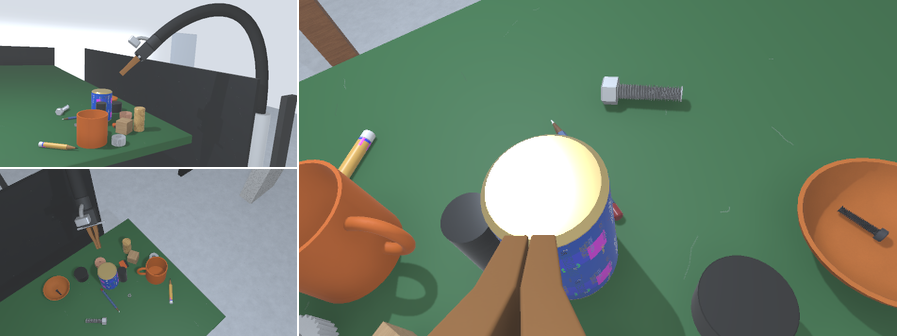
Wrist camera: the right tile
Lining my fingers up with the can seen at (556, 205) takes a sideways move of 7 millimeters to the right.
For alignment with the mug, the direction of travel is left.
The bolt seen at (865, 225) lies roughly 263 millimeters from the fingertips.
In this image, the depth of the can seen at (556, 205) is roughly 190 millimeters.
